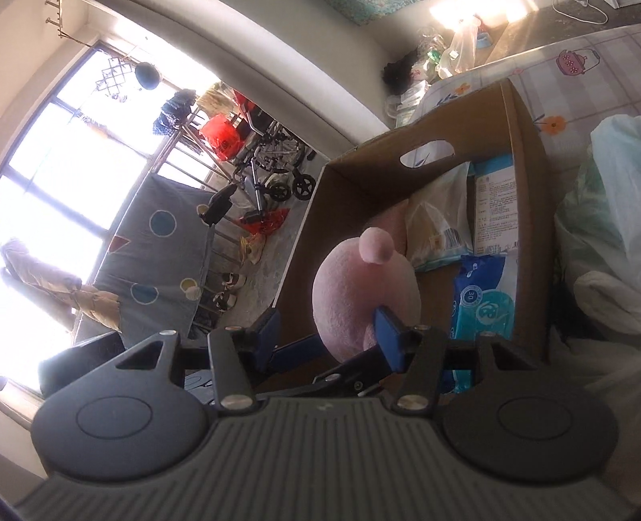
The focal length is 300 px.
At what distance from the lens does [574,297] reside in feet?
0.497

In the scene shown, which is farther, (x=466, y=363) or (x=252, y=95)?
(x=252, y=95)

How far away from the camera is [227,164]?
2.303 metres

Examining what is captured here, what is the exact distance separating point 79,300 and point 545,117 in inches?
80.14

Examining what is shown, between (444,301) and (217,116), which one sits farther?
(217,116)

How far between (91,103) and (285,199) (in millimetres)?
2039

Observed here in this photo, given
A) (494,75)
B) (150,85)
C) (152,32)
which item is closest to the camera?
(494,75)

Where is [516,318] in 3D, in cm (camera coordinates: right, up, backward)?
(11.5, -4.3, -15.0)

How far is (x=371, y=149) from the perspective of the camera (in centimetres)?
38.5

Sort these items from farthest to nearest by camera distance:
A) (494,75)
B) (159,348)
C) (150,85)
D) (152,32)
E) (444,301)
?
(150,85) → (152,32) → (494,75) → (444,301) → (159,348)

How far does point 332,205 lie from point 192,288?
2129 millimetres

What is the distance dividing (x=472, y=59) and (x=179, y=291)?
2.493 m

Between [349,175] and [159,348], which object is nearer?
[159,348]

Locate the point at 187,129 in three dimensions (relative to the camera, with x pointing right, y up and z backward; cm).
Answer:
(-115.6, 97.8, -220.8)

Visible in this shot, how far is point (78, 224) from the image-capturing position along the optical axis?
1.868 metres

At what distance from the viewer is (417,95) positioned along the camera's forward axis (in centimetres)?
141.4

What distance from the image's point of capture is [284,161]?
1.898 meters

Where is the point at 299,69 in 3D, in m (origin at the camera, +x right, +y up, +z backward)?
(-0.130, 0.892, -1.336)

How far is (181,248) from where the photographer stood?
219.6 centimetres

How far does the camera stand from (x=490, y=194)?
30.1cm

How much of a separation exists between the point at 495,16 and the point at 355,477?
1.912m

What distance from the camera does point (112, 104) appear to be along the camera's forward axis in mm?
1936

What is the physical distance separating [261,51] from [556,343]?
5.275 feet
